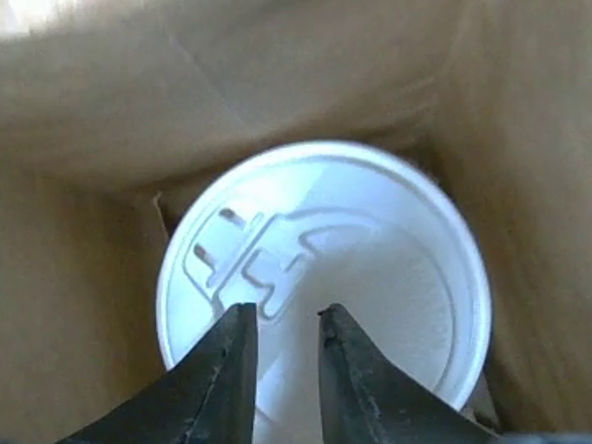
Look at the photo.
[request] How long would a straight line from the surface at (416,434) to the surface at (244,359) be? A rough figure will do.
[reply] 4 centimetres
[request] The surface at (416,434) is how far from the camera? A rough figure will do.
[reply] 8 centimetres
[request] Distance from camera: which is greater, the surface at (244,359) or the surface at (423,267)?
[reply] The surface at (423,267)
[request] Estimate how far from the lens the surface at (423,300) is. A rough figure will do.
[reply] 16 centimetres
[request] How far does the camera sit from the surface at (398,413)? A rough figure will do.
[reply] 9 centimetres
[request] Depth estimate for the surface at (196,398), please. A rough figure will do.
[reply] 9 centimetres
